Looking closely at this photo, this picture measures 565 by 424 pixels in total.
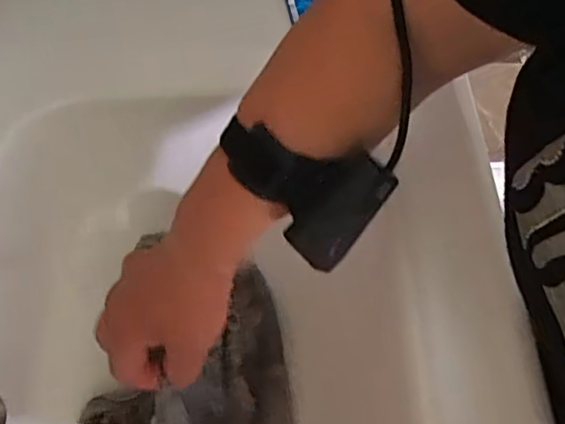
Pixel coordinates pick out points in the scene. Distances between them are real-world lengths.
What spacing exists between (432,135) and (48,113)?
291mm

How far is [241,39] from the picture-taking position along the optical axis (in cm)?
53.8

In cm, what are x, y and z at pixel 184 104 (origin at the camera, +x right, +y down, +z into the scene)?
(-7.9, -8.6, 46.5)

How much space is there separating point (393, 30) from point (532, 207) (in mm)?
116

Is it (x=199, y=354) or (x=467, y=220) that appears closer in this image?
(x=199, y=354)

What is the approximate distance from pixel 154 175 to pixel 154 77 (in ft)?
0.31

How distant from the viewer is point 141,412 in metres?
0.47

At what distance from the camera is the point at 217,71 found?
539 mm

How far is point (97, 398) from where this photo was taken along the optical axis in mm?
467

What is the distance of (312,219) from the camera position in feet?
1.17

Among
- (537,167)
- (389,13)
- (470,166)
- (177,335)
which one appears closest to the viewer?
(537,167)

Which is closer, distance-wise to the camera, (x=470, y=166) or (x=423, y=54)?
(x=423, y=54)

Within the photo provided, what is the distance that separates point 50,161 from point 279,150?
0.21 metres

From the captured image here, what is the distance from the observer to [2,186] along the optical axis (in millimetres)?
442

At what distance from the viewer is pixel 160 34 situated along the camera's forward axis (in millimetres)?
517

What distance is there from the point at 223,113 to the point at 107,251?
150mm

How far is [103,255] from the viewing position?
1.616 ft

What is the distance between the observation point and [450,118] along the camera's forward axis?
44.2 centimetres

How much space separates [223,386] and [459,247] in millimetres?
201

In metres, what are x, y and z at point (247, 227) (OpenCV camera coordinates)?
(-0.022, 0.009, 0.370)

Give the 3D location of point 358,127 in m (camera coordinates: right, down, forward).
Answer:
(0.042, -0.048, 0.339)

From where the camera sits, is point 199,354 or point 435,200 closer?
point 199,354

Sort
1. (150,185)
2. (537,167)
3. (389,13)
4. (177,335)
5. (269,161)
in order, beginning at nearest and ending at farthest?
(537,167), (389,13), (269,161), (177,335), (150,185)
